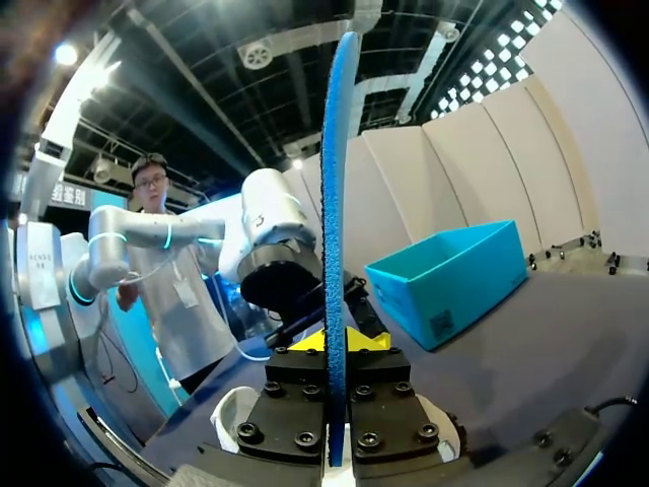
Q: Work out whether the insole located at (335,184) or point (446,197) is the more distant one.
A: Point (446,197).
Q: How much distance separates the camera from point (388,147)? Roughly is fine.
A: ~1.8 m.
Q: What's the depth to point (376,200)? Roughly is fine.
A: ~1.8 m.
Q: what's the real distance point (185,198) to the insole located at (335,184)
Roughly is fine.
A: ~7.0 m.
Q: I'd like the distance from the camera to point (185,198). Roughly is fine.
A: ~5.1 m.
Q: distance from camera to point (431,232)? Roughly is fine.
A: ~1.8 m.
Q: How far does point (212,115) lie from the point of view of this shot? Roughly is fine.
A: ~3.4 m.
